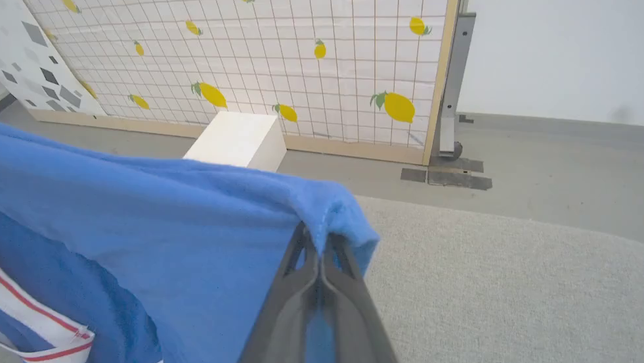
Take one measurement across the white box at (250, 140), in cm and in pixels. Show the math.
True size ≈ 27.4 cm
Opposite edges: (201, 133), (285, 145)
Size in pixels = √((285 − 201)² + (145 − 133)²) = 85 px
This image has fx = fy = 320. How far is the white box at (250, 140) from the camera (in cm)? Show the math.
Distance from the camera = focal length × true size ÷ size in pixels = 320 × 27.4 ÷ 85 = 103.2 cm
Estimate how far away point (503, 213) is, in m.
0.829
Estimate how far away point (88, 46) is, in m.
1.066
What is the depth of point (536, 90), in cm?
89.6
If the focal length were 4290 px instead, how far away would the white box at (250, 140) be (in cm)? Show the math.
Distance from the camera = focal length × true size ÷ size in pixels = 4290 × 27.4 ÷ 85 = 1382.9 cm
